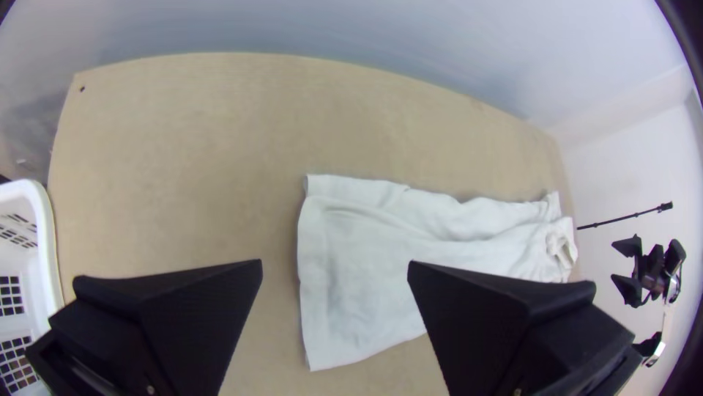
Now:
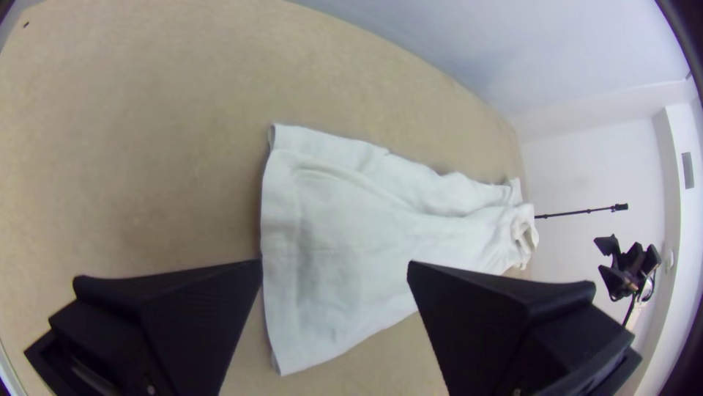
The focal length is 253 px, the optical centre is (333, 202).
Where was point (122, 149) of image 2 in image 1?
[190, 199]
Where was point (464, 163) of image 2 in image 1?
[495, 185]
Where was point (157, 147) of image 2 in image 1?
[217, 197]
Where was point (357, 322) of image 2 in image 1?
[378, 332]
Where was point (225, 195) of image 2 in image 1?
[271, 232]
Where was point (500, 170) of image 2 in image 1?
[538, 185]
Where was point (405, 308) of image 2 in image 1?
hidden
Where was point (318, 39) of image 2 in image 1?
[342, 90]
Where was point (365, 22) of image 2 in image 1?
[393, 53]
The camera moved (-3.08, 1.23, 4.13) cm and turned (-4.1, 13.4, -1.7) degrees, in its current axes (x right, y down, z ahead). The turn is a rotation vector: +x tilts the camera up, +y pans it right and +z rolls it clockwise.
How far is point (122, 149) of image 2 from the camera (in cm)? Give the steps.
Same point in image 1: (190, 199)
Lens distortion: too large to triangulate
Estimated depth ≈ 10.5 cm
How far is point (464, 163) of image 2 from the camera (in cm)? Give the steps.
Same point in image 1: (495, 185)
Lens distortion: too large to triangulate
Estimated depth ≈ 35.3 cm
